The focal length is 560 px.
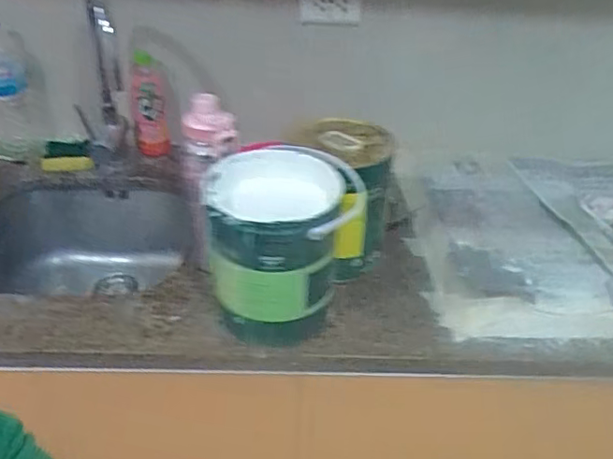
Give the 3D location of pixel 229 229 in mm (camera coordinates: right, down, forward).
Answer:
(-87, 0, 641)

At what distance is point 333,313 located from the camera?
784mm

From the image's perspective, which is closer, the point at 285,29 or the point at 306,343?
the point at 306,343

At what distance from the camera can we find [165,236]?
1.093m

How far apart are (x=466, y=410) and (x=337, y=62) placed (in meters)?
0.717

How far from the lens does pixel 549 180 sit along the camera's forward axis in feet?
3.436

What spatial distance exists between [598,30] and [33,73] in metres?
1.030

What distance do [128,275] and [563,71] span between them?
0.948m

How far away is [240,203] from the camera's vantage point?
75.8 centimetres

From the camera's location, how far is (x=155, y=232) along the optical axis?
1089mm

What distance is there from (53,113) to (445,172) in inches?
29.18

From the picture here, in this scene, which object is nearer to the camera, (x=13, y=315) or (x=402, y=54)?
(x=13, y=315)

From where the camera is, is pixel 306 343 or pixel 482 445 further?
pixel 482 445

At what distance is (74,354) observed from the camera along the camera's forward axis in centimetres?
73.2

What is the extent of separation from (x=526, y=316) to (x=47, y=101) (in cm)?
89.7

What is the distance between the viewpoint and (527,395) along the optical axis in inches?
40.68

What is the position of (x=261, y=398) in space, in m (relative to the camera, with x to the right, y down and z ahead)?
(-0.094, 0.355, 1.190)

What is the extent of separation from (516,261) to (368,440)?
53.5 cm

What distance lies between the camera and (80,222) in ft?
3.491

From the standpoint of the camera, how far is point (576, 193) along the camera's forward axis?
1014mm

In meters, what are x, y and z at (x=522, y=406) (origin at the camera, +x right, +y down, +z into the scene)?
(0.401, 0.328, 1.043)

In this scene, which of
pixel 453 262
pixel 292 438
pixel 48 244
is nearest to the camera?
pixel 453 262

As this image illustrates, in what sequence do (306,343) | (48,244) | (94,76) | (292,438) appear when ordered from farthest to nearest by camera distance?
(292,438) > (48,244) > (94,76) > (306,343)
